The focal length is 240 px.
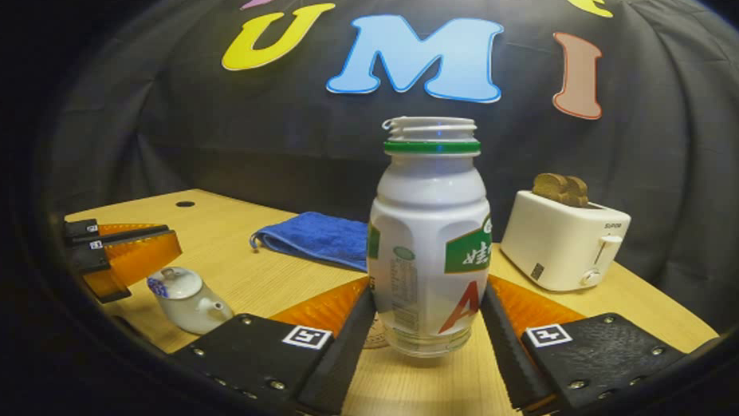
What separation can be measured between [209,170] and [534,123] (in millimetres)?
860

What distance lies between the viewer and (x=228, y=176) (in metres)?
0.616

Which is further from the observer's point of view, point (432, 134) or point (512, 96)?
point (512, 96)

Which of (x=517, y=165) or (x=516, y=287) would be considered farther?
(x=517, y=165)

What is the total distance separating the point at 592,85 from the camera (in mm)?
268

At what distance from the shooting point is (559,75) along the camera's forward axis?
300 millimetres

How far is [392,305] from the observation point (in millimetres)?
113

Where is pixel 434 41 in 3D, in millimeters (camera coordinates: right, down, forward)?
(114, -387, 363)

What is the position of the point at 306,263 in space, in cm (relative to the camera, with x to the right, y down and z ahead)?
(-9.5, 9.1, 33.7)

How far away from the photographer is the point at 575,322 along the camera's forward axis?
5.4 cm

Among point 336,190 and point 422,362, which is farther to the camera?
point 336,190

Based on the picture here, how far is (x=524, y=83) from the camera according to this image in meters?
0.341

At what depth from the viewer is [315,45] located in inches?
17.13

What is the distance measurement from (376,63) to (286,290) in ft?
1.600

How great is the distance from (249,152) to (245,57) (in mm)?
333

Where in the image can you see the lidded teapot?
(186, 299)

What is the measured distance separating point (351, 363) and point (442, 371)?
120 millimetres

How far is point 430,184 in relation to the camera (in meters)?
0.090

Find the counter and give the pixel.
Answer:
(252, 275)
